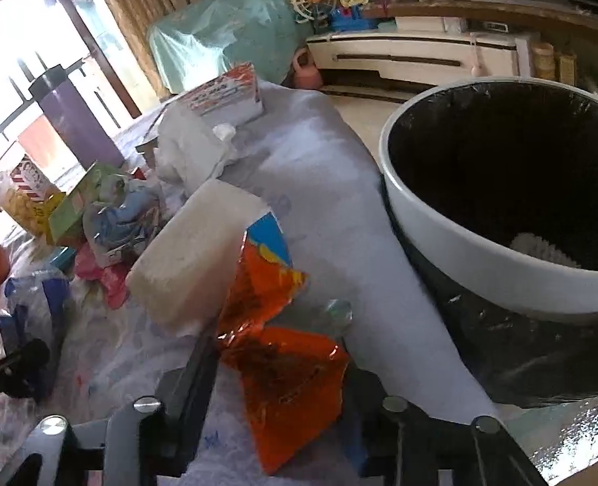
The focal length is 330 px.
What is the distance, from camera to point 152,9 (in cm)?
168.6

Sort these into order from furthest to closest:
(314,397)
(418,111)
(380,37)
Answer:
(380,37), (418,111), (314,397)

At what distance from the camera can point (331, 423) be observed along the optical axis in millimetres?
91

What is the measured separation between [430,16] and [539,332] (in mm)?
1336

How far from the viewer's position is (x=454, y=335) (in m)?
0.12

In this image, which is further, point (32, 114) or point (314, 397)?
point (32, 114)

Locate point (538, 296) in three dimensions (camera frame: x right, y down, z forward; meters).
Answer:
(0.085, 0.017, 0.090)

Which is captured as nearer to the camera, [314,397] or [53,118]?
[314,397]

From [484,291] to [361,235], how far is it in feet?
0.20

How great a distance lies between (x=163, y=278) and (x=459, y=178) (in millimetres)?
215

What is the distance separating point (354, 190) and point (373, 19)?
57.70 inches

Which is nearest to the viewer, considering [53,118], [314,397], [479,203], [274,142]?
[314,397]

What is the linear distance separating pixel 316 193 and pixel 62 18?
361.5 cm

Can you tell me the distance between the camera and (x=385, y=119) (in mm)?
1231

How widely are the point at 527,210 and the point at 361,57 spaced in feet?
4.63

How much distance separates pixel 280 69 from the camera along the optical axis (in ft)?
5.03

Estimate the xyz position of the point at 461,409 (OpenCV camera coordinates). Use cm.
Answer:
(5.8, 5.6, 9.2)

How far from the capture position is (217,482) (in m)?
0.10

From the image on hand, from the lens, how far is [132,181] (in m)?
0.21

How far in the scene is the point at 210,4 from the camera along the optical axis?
163.5 centimetres

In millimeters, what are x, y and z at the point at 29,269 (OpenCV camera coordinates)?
(-340, 29, 307)

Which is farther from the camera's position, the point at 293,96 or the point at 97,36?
the point at 97,36

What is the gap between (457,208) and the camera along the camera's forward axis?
0.23 m
